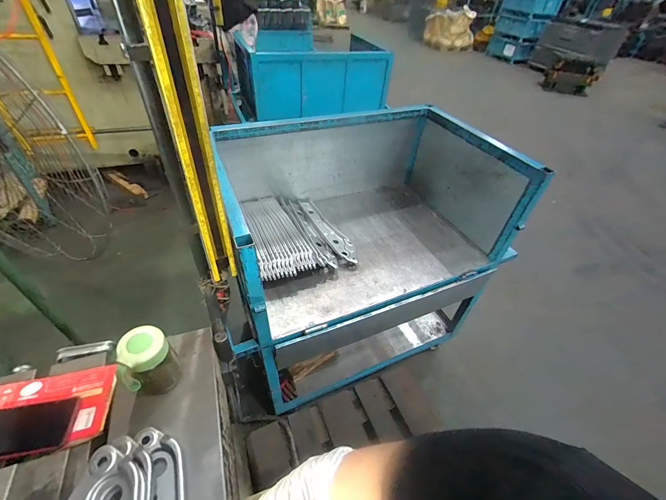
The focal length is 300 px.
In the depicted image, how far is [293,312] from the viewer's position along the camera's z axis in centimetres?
100.2

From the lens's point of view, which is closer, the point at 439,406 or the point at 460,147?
the point at 460,147

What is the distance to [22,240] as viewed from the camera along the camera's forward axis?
43.65 inches

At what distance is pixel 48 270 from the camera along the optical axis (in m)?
1.847

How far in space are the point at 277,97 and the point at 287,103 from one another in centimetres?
8.8

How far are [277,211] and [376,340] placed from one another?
87.0 cm

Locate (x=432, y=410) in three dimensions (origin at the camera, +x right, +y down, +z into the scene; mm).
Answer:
(485, 783, 1471)

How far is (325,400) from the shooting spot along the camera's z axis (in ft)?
4.618

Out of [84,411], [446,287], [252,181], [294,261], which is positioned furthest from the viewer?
[252,181]

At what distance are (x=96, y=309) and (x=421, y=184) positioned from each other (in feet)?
7.279

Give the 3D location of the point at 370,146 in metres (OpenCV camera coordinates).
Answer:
(0.187, -0.513, 1.494)

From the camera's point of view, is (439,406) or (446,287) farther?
(439,406)

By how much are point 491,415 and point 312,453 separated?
3.159ft

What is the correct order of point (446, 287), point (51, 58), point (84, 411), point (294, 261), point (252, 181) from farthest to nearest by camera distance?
point (51, 58) → point (252, 181) → point (446, 287) → point (294, 261) → point (84, 411)

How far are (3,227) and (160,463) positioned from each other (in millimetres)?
1155

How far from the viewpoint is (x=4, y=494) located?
33.4 cm

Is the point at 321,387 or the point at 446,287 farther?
the point at 321,387

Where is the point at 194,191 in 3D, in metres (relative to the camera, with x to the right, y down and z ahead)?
(-0.228, -0.096, 0.493)

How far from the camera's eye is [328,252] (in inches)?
45.79

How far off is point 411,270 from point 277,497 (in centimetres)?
94.1

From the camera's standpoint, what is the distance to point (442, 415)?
1.539 m

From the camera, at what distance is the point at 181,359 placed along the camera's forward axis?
0.579 meters

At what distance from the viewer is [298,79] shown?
85.29 inches
